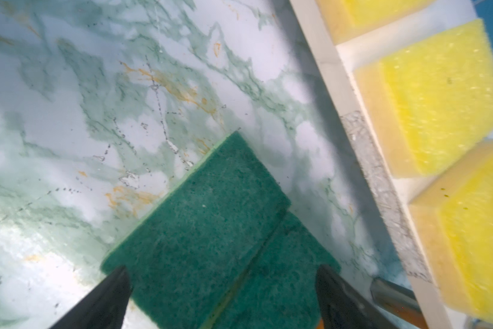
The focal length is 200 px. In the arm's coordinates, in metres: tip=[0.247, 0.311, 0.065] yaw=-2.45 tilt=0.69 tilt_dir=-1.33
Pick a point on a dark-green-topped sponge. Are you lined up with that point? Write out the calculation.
Dark-green-topped sponge: at (191, 247)
Going straight down, the gripper lands at: (199, 251)
Offset right in the image: about -0.007 m
Offset up in the image: about 0.003 m
Image right, in the arm's axes = (cos(yaw), sin(yaw)) = (cos(-2.45), sin(-2.45)) = (-0.770, -0.638)
Image up, in the arm's axes = (-sin(yaw), cos(yaw)) = (0.638, -0.770)
Move = offset right * image right + offset up * image up = -0.007 * (-0.770, -0.638) + 0.003 * (0.638, -0.770) = (0.007, 0.002) m
Goal = tip + move = (0.247, 0.311) + (0.007, 0.002) = (0.254, 0.313) m
Length of the move = sqrt(0.007^2 + 0.002^2) = 0.007 m
Lined up (within 0.02 m)? 0.007 < 0.02, so yes
